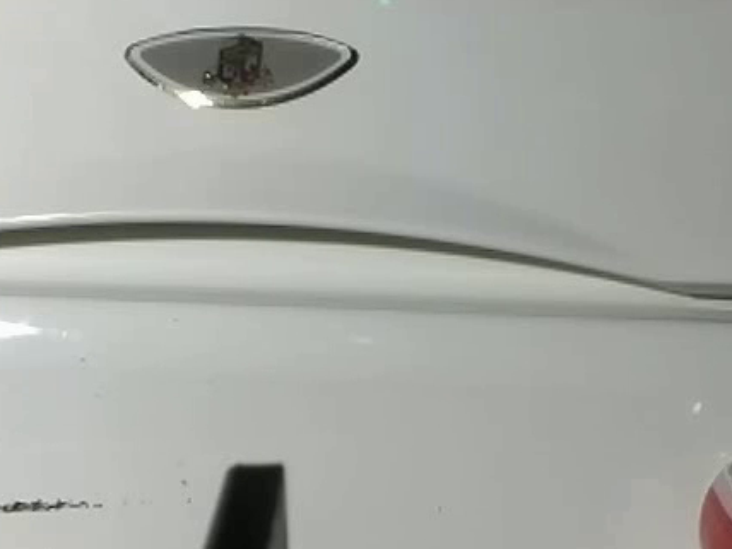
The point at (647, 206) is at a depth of 50 cm.
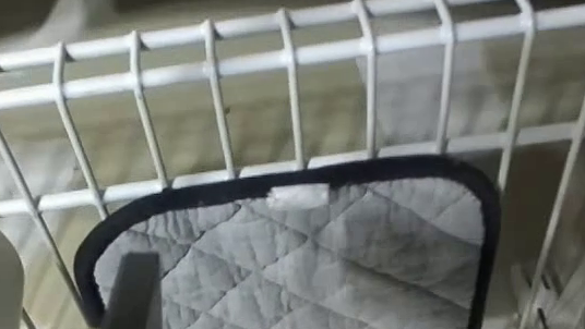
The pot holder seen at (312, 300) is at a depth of 33 cm.
